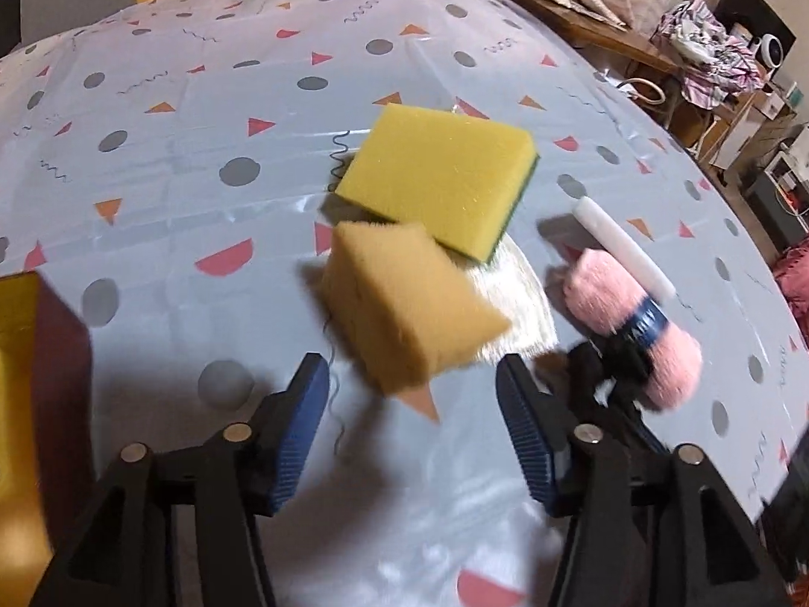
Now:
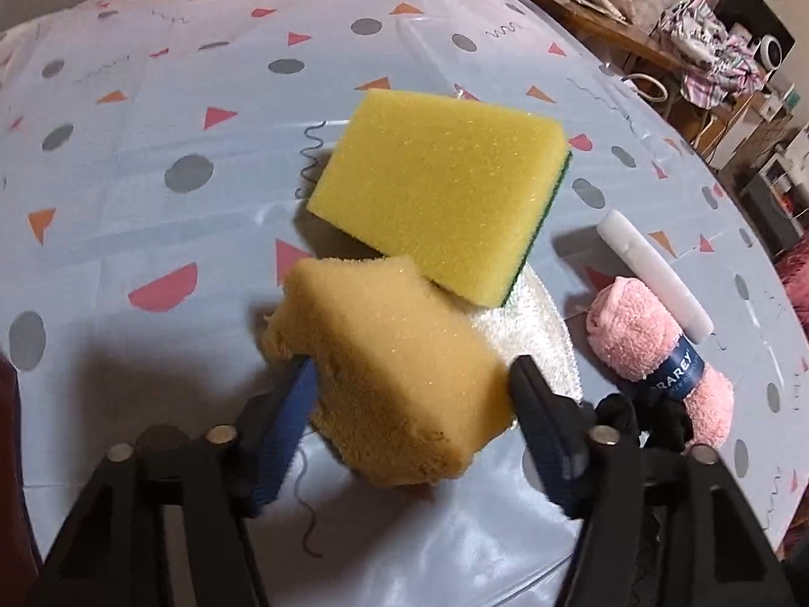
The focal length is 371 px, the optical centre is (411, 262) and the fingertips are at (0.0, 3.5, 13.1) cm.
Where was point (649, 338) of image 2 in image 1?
[614, 297]
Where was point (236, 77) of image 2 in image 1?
[270, 92]
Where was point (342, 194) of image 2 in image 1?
[366, 185]
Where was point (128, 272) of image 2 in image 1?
[193, 246]
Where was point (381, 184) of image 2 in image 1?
[396, 177]
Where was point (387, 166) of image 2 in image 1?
[400, 164]
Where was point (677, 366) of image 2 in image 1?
[640, 321]
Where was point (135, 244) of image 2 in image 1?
[198, 226]
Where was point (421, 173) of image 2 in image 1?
[427, 168]
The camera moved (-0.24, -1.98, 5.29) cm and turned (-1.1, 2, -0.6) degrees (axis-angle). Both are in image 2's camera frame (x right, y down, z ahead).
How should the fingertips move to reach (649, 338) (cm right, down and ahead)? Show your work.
In image 1: (614, 297)
Lens distortion: too large to triangulate
Depth ≈ 16.1 cm
Right of the camera ≈ 12.4 cm
Down from the camera ≈ 3.9 cm
Offset = (right, down, depth) - fingertips = (12.4, 3.9, 16.1) - (0.0, 3.5, 13.1) = (12.4, 0.4, 3.0) cm
Between the fingers? no
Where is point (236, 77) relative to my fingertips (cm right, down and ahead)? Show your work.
In image 1: (270, 92)
Lens distortion: too large to triangulate
Depth ≈ 24.3 cm
Right of the camera ≈ -13.8 cm
Down from the camera ≈ -14.6 cm
Offset = (right, down, depth) - fingertips = (-13.8, -14.6, 24.3) - (0.0, 3.5, 13.1) = (-13.8, -18.1, 11.2) cm
Between the fingers? no
